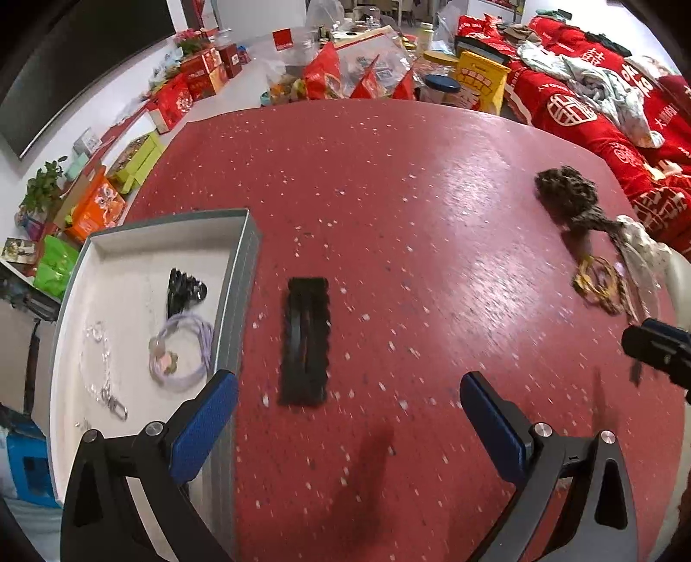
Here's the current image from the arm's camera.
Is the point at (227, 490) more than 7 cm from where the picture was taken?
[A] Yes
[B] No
[A]
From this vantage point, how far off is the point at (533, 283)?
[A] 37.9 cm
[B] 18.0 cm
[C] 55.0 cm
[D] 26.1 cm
[B]
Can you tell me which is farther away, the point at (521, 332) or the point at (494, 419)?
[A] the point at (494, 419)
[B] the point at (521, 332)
[B]
